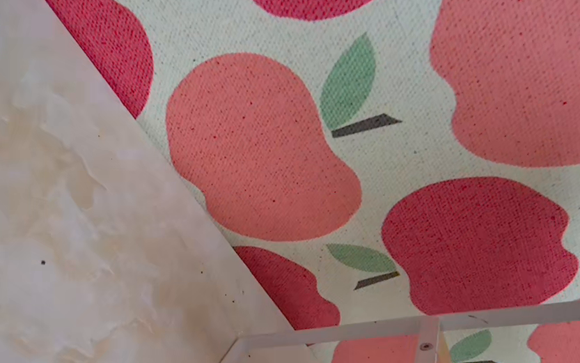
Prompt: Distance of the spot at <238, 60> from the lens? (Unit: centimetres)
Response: roughly 33.0cm

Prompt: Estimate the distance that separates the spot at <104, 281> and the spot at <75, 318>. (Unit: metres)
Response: roughly 0.035m

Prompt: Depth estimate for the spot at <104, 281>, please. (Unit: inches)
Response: roughly 11.2in

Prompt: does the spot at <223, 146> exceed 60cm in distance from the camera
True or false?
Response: false

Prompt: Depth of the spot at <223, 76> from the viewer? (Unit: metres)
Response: roughly 0.337m

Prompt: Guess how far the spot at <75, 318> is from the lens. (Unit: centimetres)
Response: roughly 25.3cm

